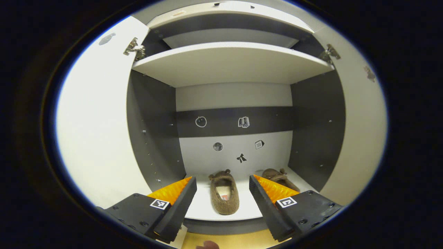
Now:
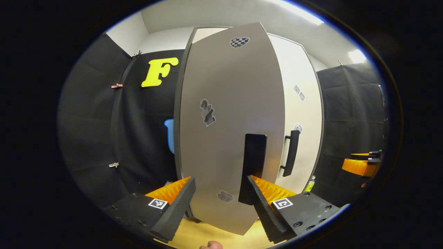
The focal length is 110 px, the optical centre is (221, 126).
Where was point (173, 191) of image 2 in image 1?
on the gripper
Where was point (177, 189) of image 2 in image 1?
on the gripper
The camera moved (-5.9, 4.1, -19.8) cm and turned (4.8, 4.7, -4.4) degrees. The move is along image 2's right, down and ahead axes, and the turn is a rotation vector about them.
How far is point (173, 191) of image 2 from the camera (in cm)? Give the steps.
Match in image 1: it moves with the camera, so can't triangulate
Depth by eye ≈ 9.5 cm
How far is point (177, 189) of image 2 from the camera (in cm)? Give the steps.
Match in image 1: it moves with the camera, so can't triangulate
Depth by eye ≈ 10.1 cm
